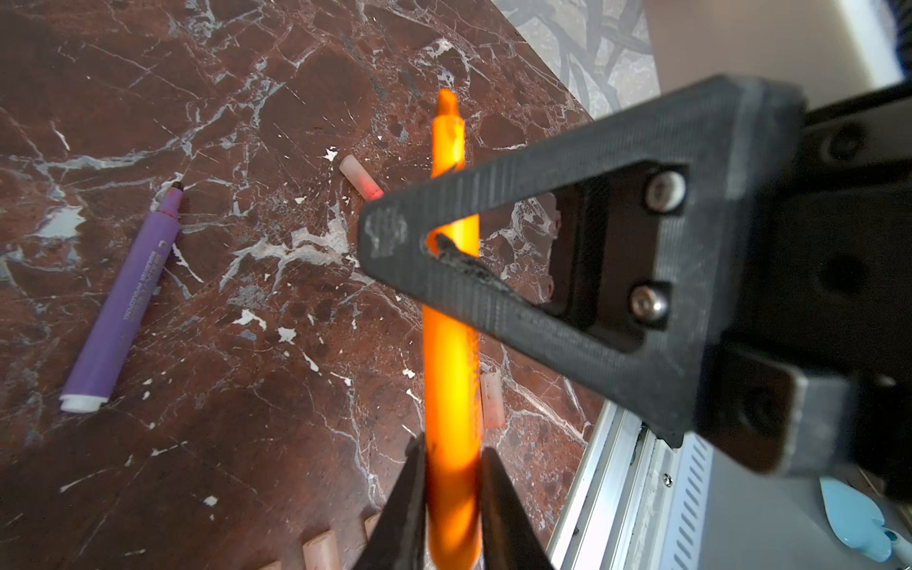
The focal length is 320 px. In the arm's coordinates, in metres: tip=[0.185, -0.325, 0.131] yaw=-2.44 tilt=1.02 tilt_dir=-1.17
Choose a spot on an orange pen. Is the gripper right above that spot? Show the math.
Orange pen: pixel (451, 375)
Spot straight below the gripper: (452, 468)
Gap right in the picture ≈ -0.009 m
Gap up in the picture ≈ 0.020 m
Picture right, in the arm's axes = (cos(yaw), sin(yaw)) = (cos(-2.44), sin(-2.44)) = (-0.764, -0.645)
Picture up, in the arm's axes = (-sin(yaw), cos(yaw)) = (0.645, -0.764)
Move = gap right × picture right + gap up × picture up = -0.009 × (-0.764, -0.645) + 0.020 × (0.645, -0.764) = (0.020, -0.009) m
Goal = tip + move = (0.185, -0.325) + (0.020, -0.009) = (0.205, -0.334) m
Distance to move = √(0.020² + (-0.009)²) = 0.022 m
Lined up (within 0.02 m)? 0.022 ≥ 0.02, so no
